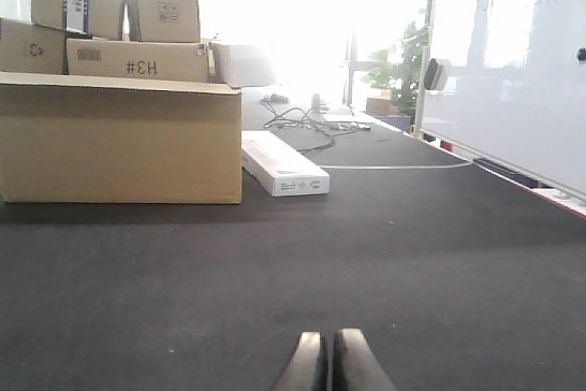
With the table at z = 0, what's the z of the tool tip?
28 cm

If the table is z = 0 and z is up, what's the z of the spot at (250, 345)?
0 cm

